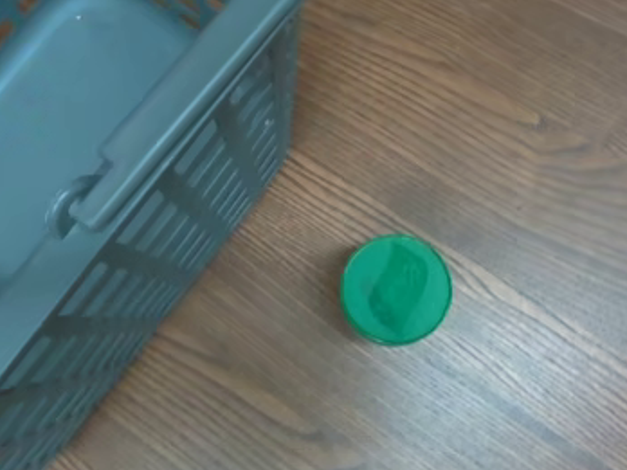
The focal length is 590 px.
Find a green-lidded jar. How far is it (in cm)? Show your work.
Pixel: (397, 276)
Opposite edges: (341, 289), (451, 289)
Span in the image = 451 - 341 = 110 px
True span ≈ 6.4 cm
Distance from the camera = focal length * true span / span in the image = 590 * 6.4 / 110 = 34.3 cm
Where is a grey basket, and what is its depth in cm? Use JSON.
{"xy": [0, 99], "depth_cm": 44.4}
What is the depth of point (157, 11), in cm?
43.9
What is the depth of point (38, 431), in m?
0.312
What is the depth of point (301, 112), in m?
0.458
